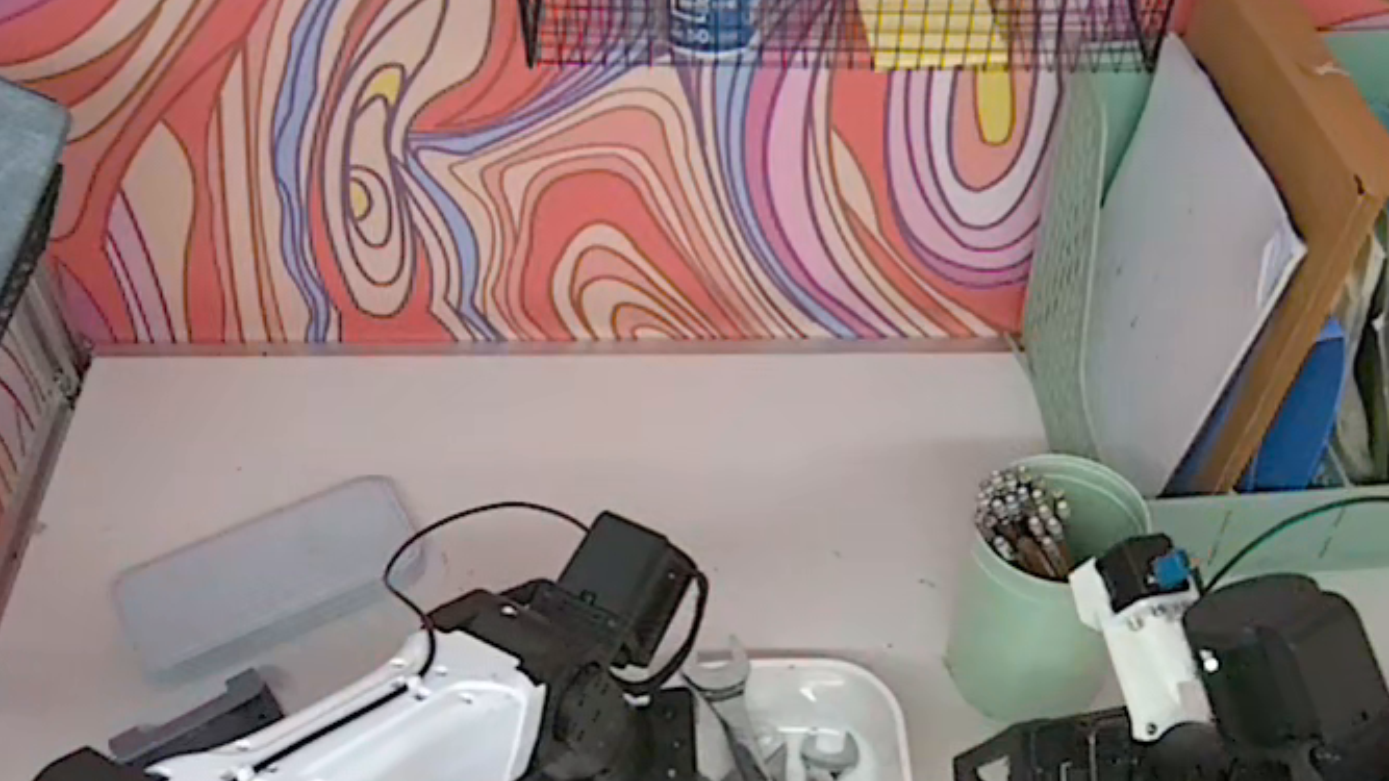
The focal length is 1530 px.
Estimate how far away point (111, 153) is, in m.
1.12
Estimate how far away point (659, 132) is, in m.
1.12
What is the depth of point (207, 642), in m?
1.03
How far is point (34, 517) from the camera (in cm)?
115.8
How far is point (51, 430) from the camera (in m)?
1.23
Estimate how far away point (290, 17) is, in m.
1.05
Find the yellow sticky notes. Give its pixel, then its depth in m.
(942, 23), 0.933 m
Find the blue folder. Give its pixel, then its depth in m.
(1296, 438), 1.020 m
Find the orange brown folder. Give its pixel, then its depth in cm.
(1335, 161), 85.5 cm
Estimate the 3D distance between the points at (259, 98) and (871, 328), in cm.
50.7
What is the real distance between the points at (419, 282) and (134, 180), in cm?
22.2
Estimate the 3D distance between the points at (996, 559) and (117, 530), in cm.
64.5
